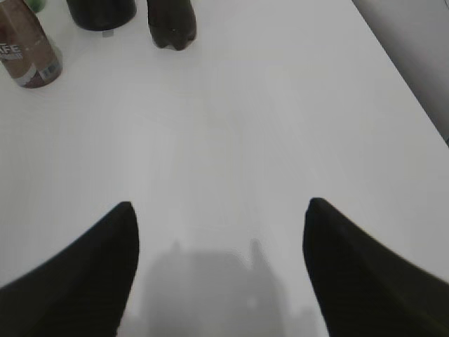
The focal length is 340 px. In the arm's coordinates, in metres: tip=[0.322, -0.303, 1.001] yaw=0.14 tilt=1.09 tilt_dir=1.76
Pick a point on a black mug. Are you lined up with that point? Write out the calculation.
Black mug: at (99, 15)
Going straight down, the gripper lands at: (239, 327)
Gap right in the image ≈ -0.158 m
Gap up in the image ≈ 0.353 m
Image right, in the arm's axes = (cos(yaw), sin(yaw)) = (cos(0.14), sin(0.14)) = (0.990, 0.140)
Image up, in the arm's axes = (-sin(yaw), cos(yaw)) = (-0.140, 0.990)
Move = gap right × image right + gap up × image up = -0.158 × (0.990, 0.140) + 0.353 × (-0.140, 0.990) = (-0.206, 0.327) m
Goal = tip + move = (0.322, -0.303) + (-0.206, 0.327) = (0.116, 0.024) m
Length of the move = √((-0.206)² + 0.327²) = 0.386 m
Lined up (within 0.02 m)? 0.386 ≥ 0.02, so no
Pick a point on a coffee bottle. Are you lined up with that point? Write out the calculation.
Coffee bottle: at (29, 57)
Going straight down, the gripper lands at: (239, 327)
Gap right in the image ≈ -0.201 m
Gap up in the image ≈ 0.244 m
Image right, in the arm's axes = (cos(yaw), sin(yaw)) = (cos(0.14), sin(0.14)) = (0.990, 0.140)
Image up, in the arm's axes = (-sin(yaw), cos(yaw)) = (-0.140, 0.990)
Move = gap right × image right + gap up × image up = -0.201 × (0.990, 0.140) + 0.244 × (-0.140, 0.990) = (-0.233, 0.213) m
Goal = tip + move = (0.322, -0.303) + (-0.233, 0.213) = (0.089, -0.090) m
Length of the move = √((-0.233)² + 0.213²) = 0.316 m
Lined up (within 0.02 m)? 0.316 ≥ 0.02, so no
